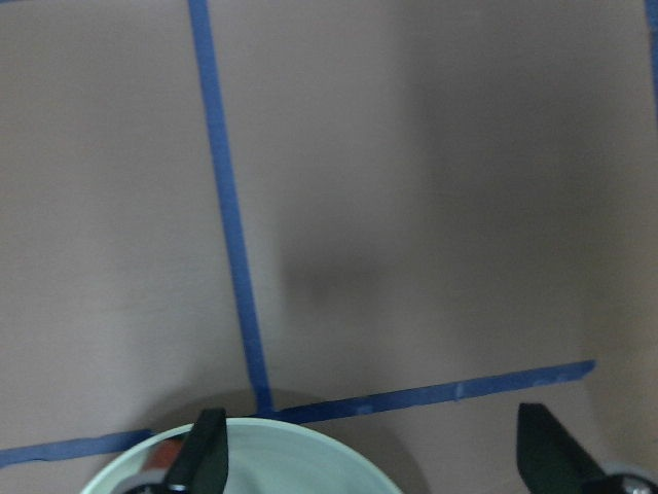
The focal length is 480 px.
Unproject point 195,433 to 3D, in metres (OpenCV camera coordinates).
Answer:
(-0.037, 0.050, 0.129)

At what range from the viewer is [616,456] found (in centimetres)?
27.1

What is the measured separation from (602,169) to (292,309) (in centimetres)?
18.7

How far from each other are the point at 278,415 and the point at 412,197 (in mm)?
139

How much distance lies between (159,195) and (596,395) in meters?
0.265

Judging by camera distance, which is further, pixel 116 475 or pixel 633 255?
pixel 633 255

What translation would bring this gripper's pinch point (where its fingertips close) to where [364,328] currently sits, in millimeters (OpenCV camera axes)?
(5, -14, 100)

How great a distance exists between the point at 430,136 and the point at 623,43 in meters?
0.119

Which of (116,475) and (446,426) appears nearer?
(116,475)

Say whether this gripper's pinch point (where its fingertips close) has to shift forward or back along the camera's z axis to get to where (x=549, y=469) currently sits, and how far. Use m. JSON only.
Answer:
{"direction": "back", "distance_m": 0.035}

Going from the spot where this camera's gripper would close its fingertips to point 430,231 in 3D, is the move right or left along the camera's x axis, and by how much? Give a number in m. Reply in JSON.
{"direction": "right", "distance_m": 0.041}

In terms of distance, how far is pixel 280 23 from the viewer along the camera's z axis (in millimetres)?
251

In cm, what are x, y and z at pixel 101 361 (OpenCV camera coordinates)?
(-12.3, 6.0, 25.4)

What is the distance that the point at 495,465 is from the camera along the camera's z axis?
10.53 inches

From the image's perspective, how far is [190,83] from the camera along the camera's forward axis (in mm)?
250

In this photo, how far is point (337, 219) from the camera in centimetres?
25.7

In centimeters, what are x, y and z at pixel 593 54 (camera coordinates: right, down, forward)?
(14.3, -10.6, 26.0)

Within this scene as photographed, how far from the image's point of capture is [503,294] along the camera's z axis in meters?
0.263

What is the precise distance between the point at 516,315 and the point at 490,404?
0.171 ft

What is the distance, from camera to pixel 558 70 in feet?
0.850

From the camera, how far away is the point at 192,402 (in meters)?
0.257

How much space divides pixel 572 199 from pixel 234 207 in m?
0.184

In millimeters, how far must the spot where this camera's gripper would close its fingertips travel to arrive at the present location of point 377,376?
103

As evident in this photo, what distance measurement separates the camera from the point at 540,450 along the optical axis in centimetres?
13.0
